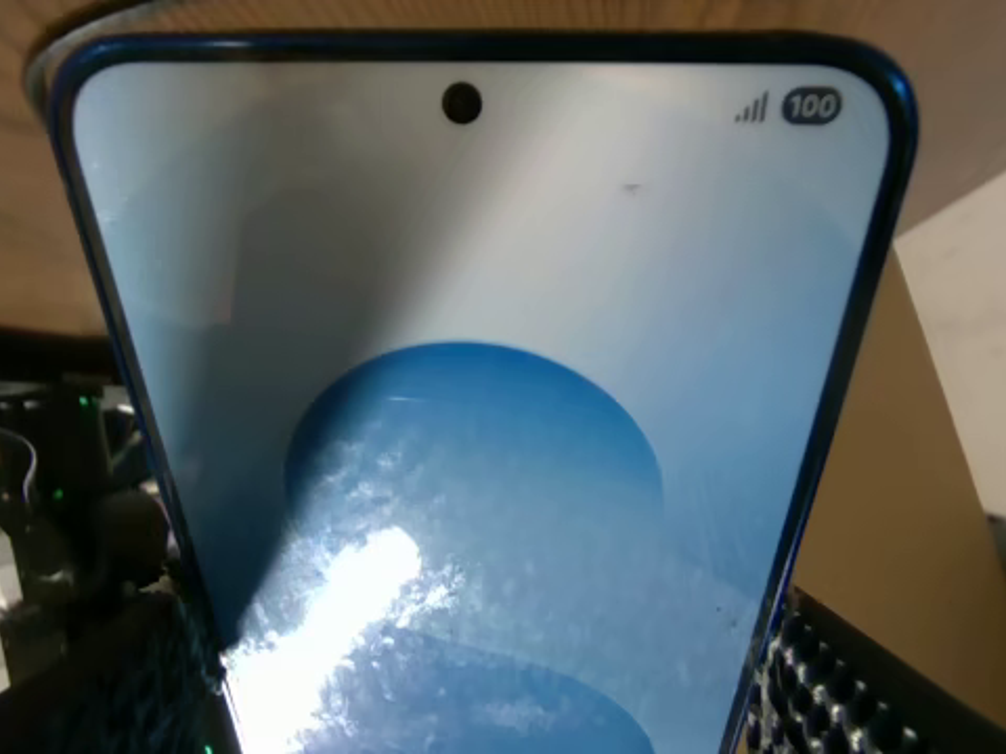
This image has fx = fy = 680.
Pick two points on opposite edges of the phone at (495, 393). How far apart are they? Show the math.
Real size ~ 7.6 cm
Edges: (133, 393), (841, 393)
Apparent size = 841 - 133 = 708 px
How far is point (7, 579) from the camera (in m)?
0.393
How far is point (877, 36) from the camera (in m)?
0.283
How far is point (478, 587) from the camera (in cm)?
8.2
